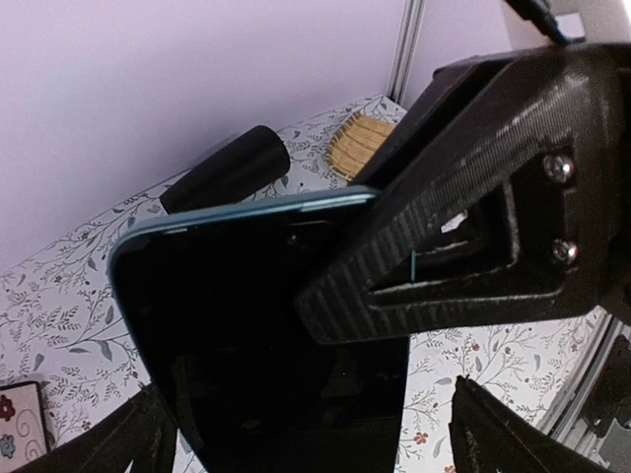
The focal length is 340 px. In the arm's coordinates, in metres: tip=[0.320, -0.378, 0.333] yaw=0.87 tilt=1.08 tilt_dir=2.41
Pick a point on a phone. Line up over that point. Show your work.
Phone: at (237, 335)
Spot straight below the gripper: (313, 402)
Offset right in the image ≈ -0.020 m
Offset up in the image ≈ 0.012 m
Image right, in the arm's axes = (cos(yaw), sin(yaw)) = (cos(0.87), sin(0.87)) = (0.645, 0.764)
Image up, in the arm's axes = (-sin(yaw), cos(yaw)) = (-0.764, 0.645)
Move = offset right × image right + offset up × image up = -0.020 × (0.645, 0.764) + 0.012 × (-0.764, 0.645) = (-0.022, -0.008) m
New position = tip + move = (0.320, -0.378) + (-0.022, -0.008) = (0.298, -0.386) m
Distance to move = √((-0.022)² + (-0.008)²) = 0.023 m
Lined up to begin with (within 0.02 m)? 0.023 ≥ 0.02, so no
